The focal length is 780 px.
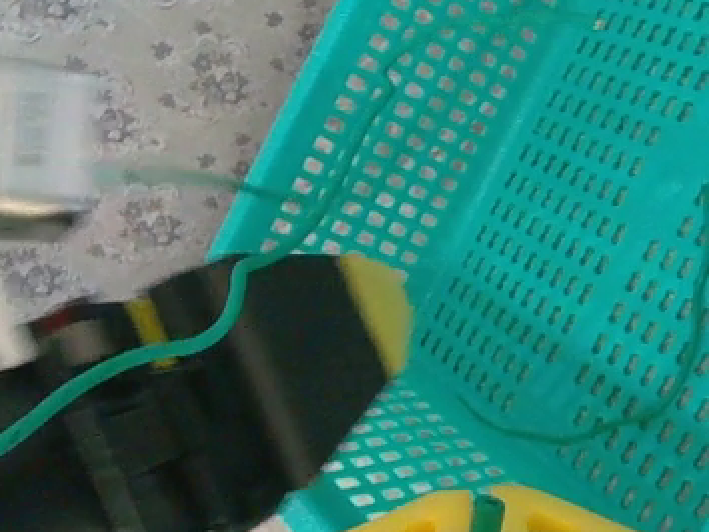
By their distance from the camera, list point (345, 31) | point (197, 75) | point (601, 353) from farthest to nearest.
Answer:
point (197, 75), point (345, 31), point (601, 353)

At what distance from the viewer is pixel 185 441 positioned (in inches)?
7.42

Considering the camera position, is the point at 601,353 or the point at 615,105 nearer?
the point at 601,353

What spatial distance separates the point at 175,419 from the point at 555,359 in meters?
0.20

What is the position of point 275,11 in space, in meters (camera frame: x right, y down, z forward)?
(-0.057, -0.187, 0.580)

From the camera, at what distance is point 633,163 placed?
334mm

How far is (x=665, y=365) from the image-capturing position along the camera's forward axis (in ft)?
0.98

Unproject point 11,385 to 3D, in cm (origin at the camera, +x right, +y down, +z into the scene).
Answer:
(-7.8, 2.7, 19.4)

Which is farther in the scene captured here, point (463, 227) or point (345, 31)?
point (463, 227)

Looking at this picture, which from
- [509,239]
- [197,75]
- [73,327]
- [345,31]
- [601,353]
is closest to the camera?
[73,327]

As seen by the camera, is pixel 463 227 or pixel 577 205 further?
pixel 463 227

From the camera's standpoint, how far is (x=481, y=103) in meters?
0.38

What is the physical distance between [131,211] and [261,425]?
1.358 ft

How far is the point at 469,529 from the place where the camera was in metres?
0.08

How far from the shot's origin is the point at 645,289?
1.032ft

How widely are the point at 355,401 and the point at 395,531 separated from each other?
12.1 cm

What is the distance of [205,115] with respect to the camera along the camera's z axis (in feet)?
1.91

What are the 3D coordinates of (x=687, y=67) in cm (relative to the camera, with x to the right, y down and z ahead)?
(14.7, -8.8, 32.5)

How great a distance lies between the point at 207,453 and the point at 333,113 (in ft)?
0.67

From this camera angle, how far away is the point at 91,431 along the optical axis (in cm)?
18.3

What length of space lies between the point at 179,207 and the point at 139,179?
1.52 inches

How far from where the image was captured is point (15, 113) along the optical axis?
0.21 metres

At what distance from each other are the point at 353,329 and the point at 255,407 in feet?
0.10
